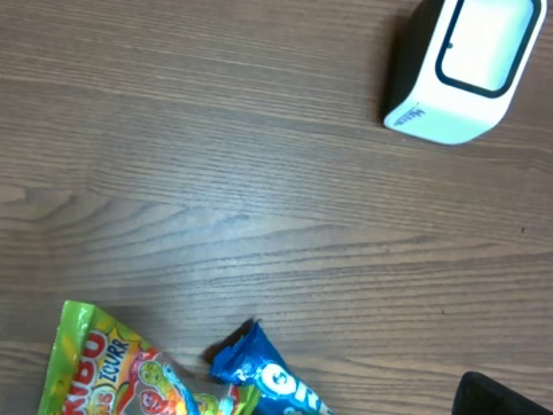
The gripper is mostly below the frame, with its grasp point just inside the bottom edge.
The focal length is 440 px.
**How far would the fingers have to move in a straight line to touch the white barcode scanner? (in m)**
About 0.382 m.

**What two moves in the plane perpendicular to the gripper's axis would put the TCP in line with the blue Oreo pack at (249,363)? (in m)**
0.026 m to the right and 0.168 m down.

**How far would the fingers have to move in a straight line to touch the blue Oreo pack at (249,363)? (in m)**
About 0.263 m.

